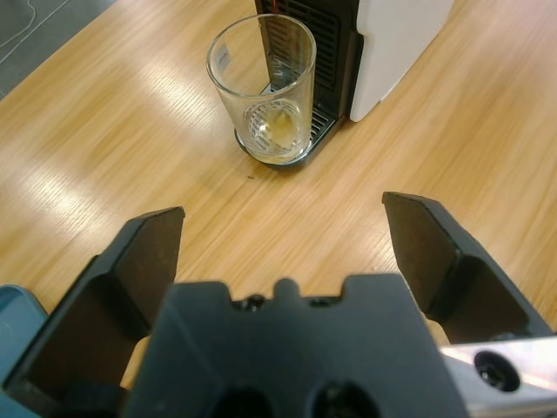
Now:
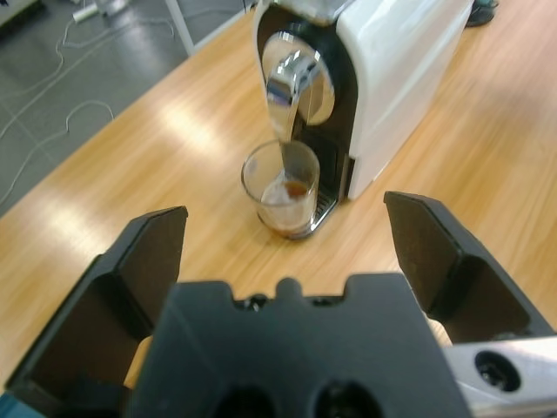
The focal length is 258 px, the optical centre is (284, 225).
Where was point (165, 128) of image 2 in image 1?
[129, 45]
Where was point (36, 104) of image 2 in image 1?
[8, 61]
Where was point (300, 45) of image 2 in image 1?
out of view
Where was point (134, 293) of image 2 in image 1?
on the gripper
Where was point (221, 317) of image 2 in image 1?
on the gripper
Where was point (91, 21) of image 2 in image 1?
out of view
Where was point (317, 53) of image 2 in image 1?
out of view
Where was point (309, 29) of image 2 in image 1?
out of view
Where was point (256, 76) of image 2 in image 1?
out of view
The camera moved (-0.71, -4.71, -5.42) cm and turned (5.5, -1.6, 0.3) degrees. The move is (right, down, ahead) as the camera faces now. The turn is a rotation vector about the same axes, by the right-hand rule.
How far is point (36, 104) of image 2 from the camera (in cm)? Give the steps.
Same point in image 1: (8, 61)
Lens distortion: too large to triangulate
Estimated depth ≈ 177.0 cm
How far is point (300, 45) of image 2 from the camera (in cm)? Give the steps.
Same point in image 1: out of view, so can't triangulate
Estimated depth ≈ 16.5 cm
